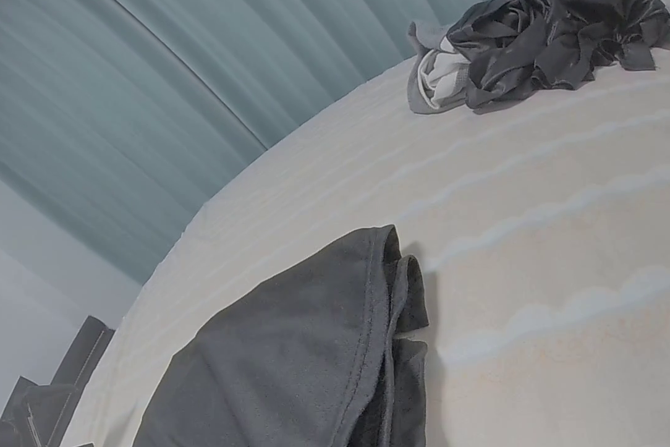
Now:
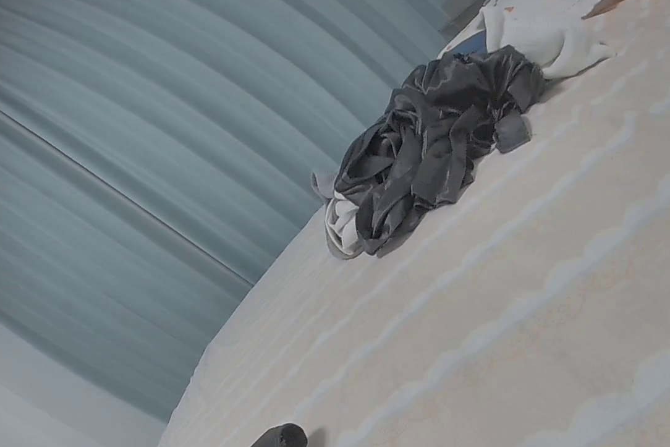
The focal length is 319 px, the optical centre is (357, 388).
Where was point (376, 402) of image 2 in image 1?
[504, 215]
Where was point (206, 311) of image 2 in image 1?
[210, 169]
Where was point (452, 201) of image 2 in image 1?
[572, 87]
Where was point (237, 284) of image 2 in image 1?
[252, 146]
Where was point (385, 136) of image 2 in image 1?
[513, 10]
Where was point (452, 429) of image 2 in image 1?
[611, 240]
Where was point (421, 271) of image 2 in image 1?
[542, 128]
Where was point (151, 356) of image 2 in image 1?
[139, 211]
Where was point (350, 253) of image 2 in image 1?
[435, 108]
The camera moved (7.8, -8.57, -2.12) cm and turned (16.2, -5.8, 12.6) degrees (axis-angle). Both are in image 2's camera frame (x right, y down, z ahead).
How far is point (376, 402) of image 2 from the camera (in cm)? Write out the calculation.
Match in image 1: (504, 215)
Lens distortion: too large to triangulate
Estimated depth ≈ 21.4 cm
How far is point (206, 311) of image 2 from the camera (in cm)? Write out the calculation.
Match in image 1: (210, 169)
Lens distortion: too large to triangulate
Estimated depth ≈ 182.4 cm
